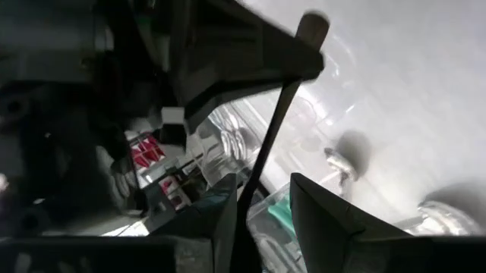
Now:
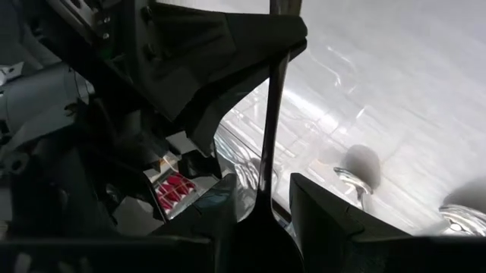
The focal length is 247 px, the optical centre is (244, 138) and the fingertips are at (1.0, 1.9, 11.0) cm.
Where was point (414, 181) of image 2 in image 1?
[402, 173]
